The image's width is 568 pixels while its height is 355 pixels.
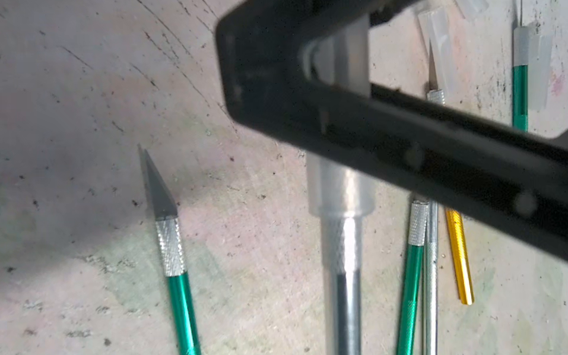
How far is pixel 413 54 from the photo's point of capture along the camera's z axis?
0.19 metres

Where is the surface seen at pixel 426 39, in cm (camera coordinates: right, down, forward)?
(7.0, -6.2, 18.7)

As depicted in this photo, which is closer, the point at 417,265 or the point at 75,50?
the point at 75,50

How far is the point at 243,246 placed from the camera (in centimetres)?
16.4

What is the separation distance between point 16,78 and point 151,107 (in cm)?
3.6

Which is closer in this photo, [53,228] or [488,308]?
[53,228]

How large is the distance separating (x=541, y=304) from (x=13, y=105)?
0.29 metres

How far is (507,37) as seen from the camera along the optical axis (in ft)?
0.69

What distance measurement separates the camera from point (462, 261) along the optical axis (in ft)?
0.67

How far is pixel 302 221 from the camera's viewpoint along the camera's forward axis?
6.80 inches

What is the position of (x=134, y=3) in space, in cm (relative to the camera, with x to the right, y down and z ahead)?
(-4.8, -5.4, 14.3)

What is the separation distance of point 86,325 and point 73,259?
0.071 ft

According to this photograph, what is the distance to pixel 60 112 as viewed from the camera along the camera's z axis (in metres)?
0.14

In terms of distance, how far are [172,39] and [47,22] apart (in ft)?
0.11

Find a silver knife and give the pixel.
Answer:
(345,301)

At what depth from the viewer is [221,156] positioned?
158 mm

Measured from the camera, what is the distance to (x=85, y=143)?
0.463 ft

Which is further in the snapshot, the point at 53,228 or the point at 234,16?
the point at 53,228
